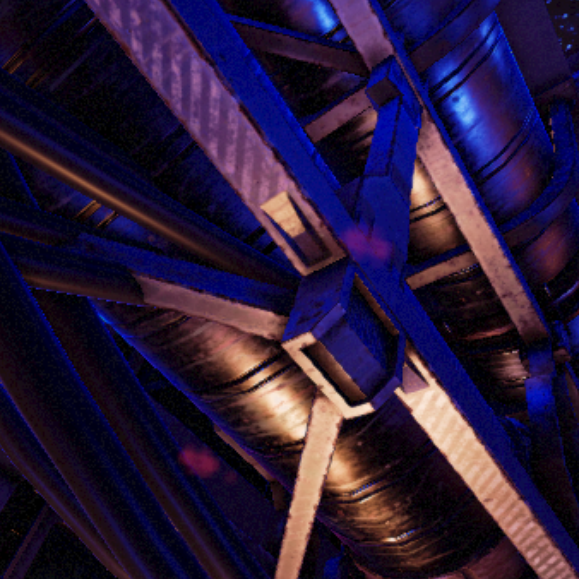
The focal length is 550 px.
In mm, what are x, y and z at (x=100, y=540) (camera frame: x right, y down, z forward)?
(-911, 1208, 2456)

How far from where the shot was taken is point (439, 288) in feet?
16.5

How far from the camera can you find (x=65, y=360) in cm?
146

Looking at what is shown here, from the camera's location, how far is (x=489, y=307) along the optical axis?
4975 millimetres

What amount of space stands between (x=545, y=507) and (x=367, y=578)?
1.67m

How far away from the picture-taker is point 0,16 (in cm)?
185

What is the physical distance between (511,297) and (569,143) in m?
1.44

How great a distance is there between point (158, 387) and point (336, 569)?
13.0 feet

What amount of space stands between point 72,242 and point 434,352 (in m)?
1.39

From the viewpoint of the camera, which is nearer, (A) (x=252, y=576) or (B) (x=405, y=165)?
(A) (x=252, y=576)

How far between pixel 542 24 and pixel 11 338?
214 inches

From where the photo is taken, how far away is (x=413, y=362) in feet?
6.79

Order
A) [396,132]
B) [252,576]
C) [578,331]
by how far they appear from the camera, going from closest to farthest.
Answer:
[252,576] < [396,132] < [578,331]

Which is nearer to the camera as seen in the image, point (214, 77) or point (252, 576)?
point (214, 77)

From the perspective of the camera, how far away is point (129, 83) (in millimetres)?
2030

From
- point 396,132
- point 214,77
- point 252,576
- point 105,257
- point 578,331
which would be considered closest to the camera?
point 214,77

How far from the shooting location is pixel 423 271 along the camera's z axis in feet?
15.5

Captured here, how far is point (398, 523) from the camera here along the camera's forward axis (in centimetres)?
304

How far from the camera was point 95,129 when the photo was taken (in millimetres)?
2011

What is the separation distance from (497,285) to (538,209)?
631 millimetres

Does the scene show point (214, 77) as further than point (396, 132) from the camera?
No

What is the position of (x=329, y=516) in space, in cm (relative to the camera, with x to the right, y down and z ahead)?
(24, 138, 315)

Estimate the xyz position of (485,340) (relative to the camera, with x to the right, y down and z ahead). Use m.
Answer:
(1.85, 0.51, 5.24)
